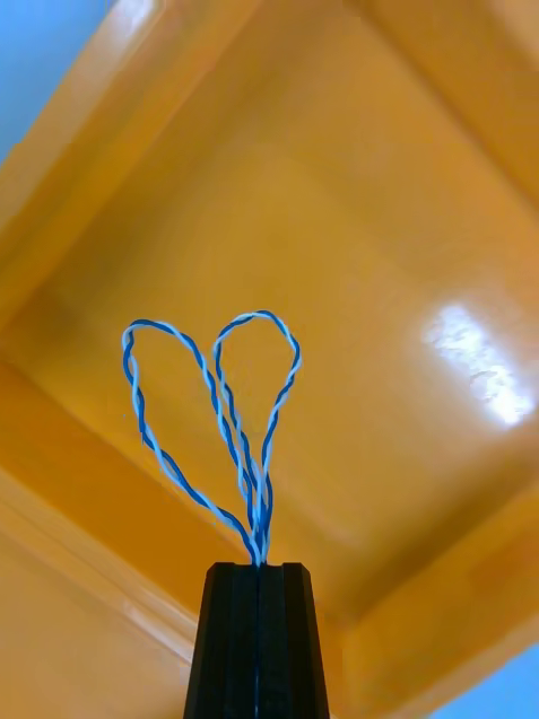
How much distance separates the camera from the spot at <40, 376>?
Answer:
roughly 263 mm
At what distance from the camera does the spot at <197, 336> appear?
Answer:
roughly 254 mm
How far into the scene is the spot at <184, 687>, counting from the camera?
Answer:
roughly 334 mm
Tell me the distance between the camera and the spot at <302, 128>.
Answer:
roughly 222 mm
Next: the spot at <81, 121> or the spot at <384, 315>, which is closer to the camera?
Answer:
the spot at <81, 121>
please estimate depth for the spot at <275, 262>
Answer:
roughly 241 mm
